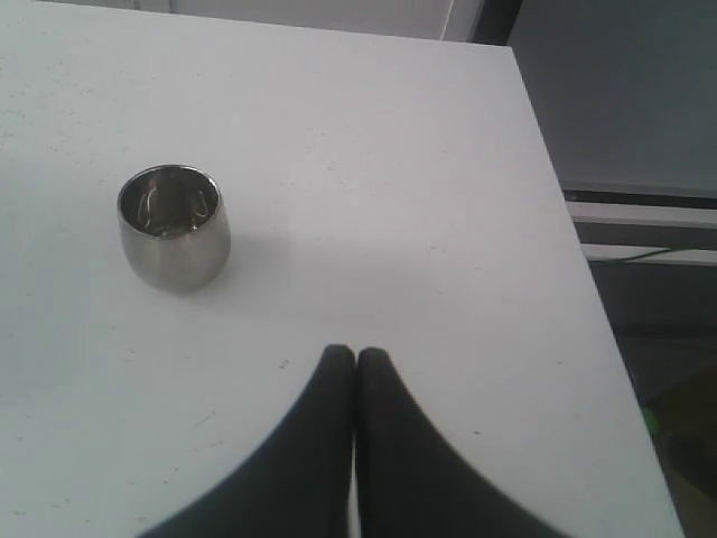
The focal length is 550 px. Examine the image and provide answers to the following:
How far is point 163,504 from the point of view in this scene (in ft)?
1.095

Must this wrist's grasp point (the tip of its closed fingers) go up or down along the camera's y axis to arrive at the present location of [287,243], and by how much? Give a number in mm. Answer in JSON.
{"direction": "up", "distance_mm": 34}

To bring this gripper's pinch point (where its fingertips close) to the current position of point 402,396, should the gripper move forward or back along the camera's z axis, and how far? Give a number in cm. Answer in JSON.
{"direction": "back", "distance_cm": 2.4}

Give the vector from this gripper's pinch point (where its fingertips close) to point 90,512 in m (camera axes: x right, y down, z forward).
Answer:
(-0.156, 0.125, 0.207)

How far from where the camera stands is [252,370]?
39.1 centimetres

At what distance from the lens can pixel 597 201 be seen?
140.9cm

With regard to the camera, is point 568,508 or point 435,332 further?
point 435,332

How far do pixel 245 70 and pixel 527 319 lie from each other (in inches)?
15.21

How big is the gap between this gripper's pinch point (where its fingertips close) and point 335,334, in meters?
0.297

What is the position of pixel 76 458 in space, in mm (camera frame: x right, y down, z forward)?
(-173, 131, 343)

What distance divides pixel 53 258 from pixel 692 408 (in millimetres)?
1299

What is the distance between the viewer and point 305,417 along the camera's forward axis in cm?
8.9

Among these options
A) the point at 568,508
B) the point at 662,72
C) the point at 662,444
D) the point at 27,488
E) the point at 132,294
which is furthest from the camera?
the point at 662,444

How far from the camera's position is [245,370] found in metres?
0.390

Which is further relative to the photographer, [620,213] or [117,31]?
[620,213]

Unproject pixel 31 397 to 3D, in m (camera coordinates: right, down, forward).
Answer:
(-0.211, 0.099, 0.363)

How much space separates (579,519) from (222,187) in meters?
0.371

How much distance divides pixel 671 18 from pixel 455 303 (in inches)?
33.76

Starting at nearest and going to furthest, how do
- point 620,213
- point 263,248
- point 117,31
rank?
point 263,248 < point 117,31 < point 620,213

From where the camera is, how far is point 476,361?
41.4 centimetres

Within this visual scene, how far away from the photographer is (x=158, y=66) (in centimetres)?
58.0

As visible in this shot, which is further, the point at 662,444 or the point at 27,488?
the point at 662,444

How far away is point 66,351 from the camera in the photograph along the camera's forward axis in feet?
1.260

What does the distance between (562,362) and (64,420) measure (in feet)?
1.148

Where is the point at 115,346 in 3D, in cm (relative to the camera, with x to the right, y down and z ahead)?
(-16.9, 7.1, 39.0)

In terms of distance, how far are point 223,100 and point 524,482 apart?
1.431 ft

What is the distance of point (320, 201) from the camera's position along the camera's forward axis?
0.494m
